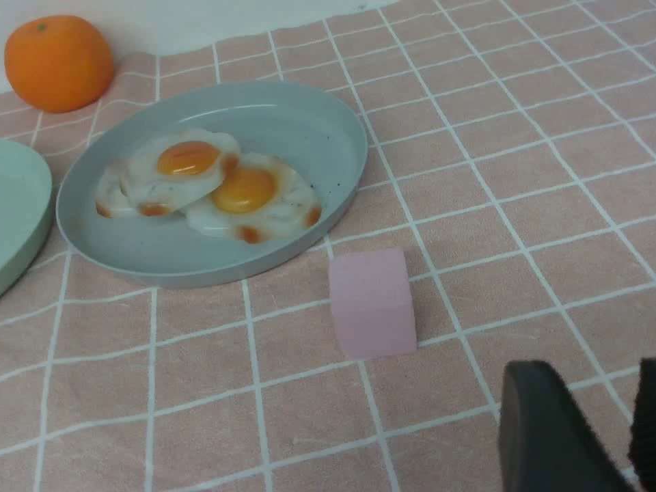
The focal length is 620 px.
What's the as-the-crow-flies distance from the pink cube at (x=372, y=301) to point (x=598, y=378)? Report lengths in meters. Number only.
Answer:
0.100
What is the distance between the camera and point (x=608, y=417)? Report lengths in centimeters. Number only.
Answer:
24.5
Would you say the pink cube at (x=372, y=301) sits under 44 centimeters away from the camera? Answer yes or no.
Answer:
Yes.
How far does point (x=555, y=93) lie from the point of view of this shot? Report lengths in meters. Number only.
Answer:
0.406
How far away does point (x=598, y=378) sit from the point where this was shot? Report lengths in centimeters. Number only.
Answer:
25.8
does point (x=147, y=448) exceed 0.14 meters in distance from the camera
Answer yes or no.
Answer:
Yes.
